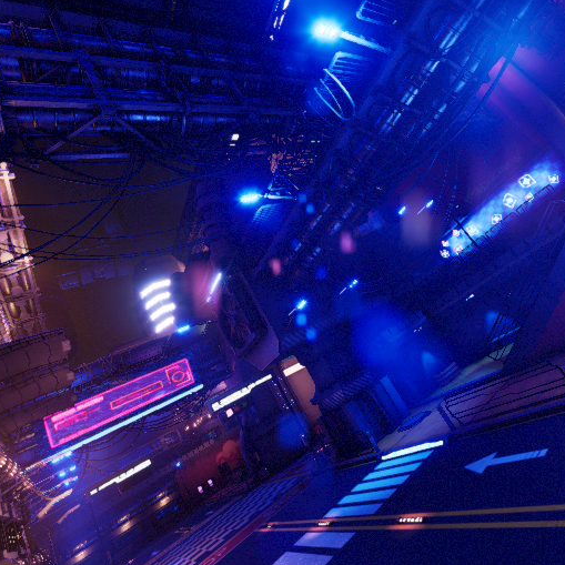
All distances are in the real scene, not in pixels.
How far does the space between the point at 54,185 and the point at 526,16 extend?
94.0 metres

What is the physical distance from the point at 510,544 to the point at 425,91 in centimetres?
1390

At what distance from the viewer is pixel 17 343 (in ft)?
56.1

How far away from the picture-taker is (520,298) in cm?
2250

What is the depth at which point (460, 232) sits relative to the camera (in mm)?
30847

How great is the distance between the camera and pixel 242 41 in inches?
609

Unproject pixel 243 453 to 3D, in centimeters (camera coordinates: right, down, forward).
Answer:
(-400, 1844, 4075)

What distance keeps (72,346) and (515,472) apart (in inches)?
2938

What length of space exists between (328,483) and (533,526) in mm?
14831

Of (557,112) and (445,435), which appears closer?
(445,435)

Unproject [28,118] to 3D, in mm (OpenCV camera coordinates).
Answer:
(-6966, -4583, 10003)

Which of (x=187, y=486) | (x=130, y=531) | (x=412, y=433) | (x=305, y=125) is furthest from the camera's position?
(x=187, y=486)

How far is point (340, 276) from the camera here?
1082 inches

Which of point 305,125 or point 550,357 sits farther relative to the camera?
point 550,357

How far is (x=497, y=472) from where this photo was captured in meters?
9.91

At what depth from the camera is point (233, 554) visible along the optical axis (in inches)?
739

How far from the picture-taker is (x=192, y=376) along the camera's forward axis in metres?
39.2

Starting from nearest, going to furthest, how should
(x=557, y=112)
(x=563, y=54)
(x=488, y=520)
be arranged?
(x=488, y=520) → (x=557, y=112) → (x=563, y=54)

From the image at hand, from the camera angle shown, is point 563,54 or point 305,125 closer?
point 305,125

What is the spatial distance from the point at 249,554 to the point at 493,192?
29082mm

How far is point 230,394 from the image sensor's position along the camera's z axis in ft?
81.3

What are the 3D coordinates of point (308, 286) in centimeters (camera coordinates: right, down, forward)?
(189, 21, 2483)

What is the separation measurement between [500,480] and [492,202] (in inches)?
979
